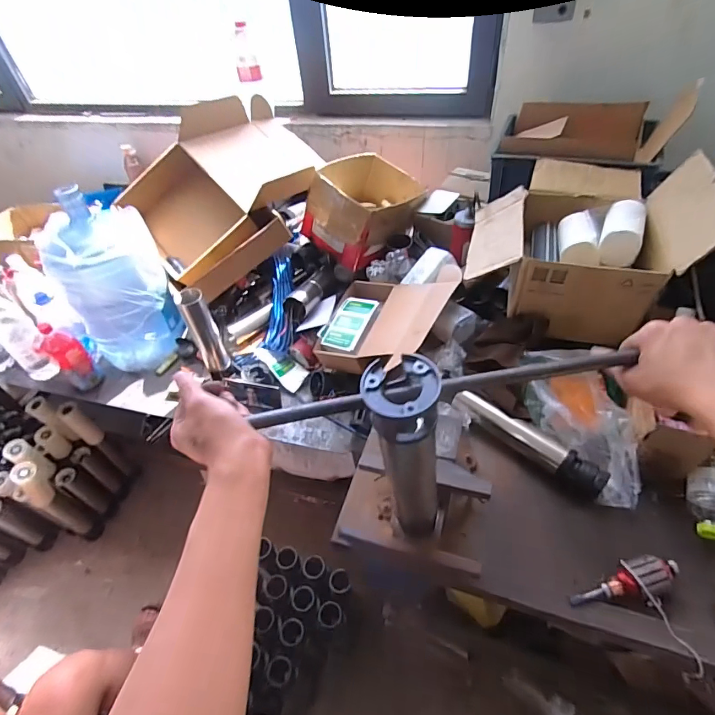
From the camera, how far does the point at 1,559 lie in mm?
1506

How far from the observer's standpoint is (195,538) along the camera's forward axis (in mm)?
348

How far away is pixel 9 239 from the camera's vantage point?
68.83 inches

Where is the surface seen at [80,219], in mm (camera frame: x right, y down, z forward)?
(-705, -351, 1093)

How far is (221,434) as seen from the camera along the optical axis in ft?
1.271

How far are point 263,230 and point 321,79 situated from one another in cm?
78.5

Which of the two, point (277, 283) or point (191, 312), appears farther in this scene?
point (277, 283)

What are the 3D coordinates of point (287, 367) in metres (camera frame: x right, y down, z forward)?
(-0.201, 0.028, 1.227)

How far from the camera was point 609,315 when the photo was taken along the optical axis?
88.7 cm

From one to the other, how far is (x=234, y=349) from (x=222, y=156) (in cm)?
62.2

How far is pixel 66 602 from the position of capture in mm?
1480

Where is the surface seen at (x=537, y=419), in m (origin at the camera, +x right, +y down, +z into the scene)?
(0.374, 0.129, 0.892)

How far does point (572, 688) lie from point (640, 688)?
163mm

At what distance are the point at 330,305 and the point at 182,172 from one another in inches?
27.22

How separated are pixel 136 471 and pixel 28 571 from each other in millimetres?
463

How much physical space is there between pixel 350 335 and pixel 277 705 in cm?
103.9

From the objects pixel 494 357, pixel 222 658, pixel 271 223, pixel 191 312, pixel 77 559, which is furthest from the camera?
pixel 77 559

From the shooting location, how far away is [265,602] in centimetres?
108.1

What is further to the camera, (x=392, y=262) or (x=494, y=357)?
(x=392, y=262)

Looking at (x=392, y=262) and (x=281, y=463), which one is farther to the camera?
(x=281, y=463)

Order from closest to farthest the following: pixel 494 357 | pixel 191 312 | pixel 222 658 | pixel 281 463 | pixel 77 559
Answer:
pixel 222 658
pixel 494 357
pixel 191 312
pixel 281 463
pixel 77 559

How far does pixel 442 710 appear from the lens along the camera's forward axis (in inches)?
47.14

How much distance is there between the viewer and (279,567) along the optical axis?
112.1 cm
